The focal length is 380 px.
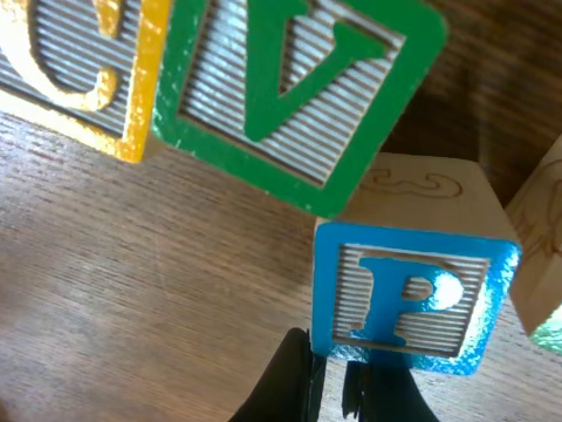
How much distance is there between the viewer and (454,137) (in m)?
0.075

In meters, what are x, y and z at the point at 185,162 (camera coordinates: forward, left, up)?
(0.092, 0.022, 0.012)

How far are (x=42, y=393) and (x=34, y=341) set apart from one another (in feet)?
0.108

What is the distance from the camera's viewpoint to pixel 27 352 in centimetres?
14.8

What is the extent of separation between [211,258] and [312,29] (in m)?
0.074

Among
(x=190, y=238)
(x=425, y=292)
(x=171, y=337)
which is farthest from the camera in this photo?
(x=171, y=337)

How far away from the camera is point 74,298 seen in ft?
0.415

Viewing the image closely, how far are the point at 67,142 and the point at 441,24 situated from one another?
0.090 meters

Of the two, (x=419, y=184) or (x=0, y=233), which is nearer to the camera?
(x=419, y=184)

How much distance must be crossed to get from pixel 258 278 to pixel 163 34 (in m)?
0.070

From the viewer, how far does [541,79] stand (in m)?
0.066

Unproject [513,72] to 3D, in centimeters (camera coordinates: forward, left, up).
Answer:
(6.6, -4.3, 2.6)

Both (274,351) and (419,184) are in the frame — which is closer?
(419,184)

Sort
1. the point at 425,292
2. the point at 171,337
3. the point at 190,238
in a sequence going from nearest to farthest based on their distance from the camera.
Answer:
the point at 425,292, the point at 190,238, the point at 171,337

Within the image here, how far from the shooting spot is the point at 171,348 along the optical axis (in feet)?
0.424

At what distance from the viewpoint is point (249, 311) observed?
4.44 inches

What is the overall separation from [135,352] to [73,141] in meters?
0.076

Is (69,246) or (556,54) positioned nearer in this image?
(556,54)

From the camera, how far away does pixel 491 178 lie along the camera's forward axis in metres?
0.077

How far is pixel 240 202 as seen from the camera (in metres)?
0.094

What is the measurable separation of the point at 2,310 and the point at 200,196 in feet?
0.308

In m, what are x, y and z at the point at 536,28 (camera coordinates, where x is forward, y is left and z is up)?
(0.062, -0.045, 0.032)

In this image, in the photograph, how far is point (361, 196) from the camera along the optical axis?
6.3cm
